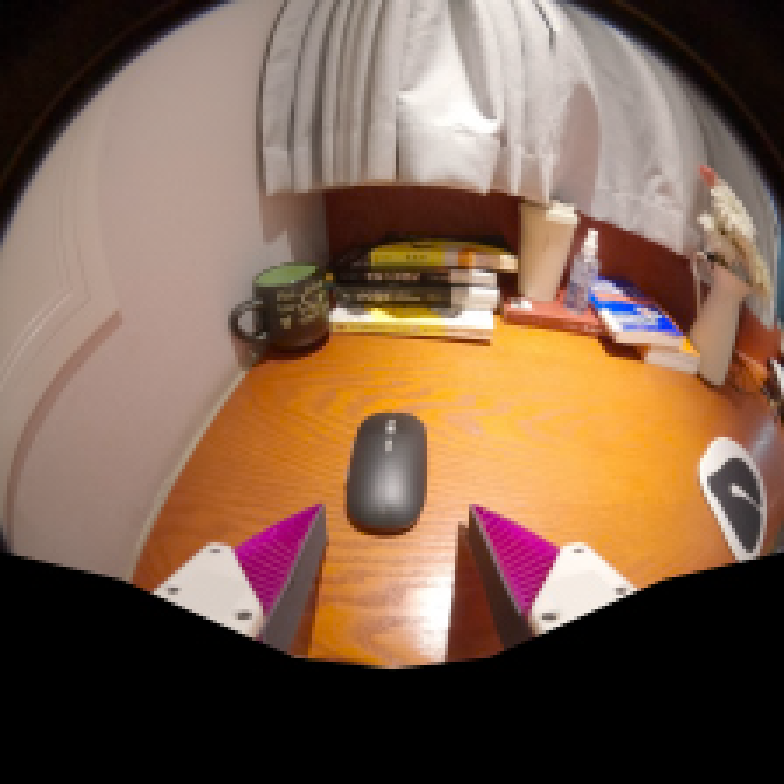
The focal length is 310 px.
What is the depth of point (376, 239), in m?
0.517
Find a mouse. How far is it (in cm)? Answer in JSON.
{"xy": [386, 470], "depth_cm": 21.1}
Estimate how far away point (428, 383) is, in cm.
32.4
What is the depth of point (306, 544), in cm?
11.7
